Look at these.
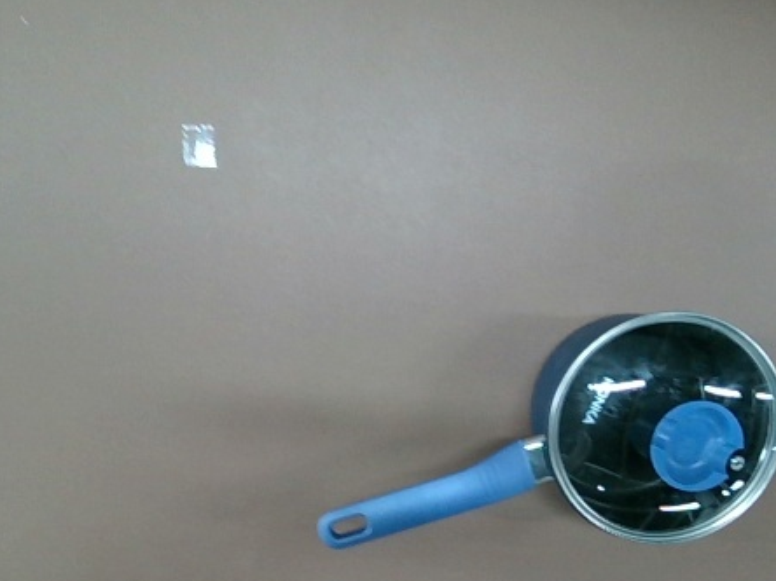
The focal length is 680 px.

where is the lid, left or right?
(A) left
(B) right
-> B
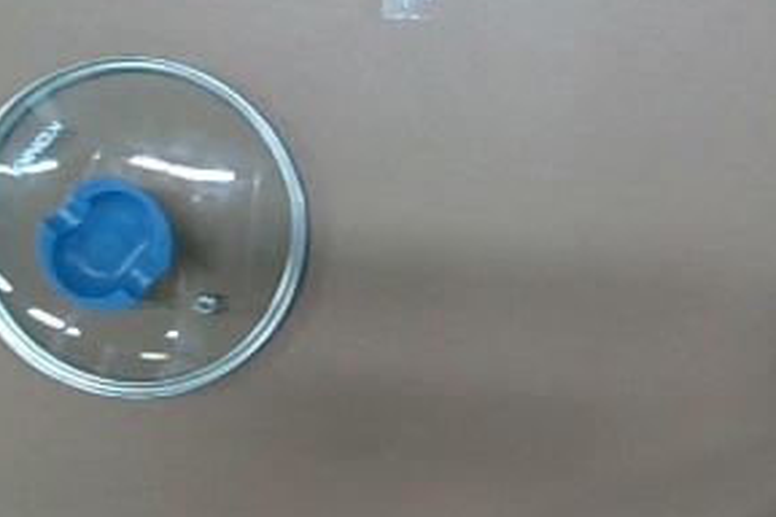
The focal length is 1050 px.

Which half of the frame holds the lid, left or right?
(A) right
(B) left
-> B
